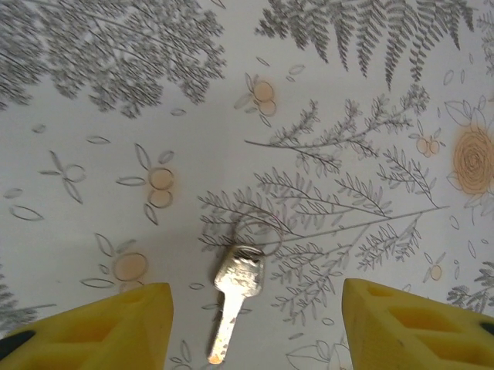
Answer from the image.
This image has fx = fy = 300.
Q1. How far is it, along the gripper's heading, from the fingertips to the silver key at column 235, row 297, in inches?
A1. about 1.0 inches

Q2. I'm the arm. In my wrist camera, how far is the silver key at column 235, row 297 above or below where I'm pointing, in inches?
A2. 1.1 inches down

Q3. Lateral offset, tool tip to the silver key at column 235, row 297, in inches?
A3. 0.3 inches left

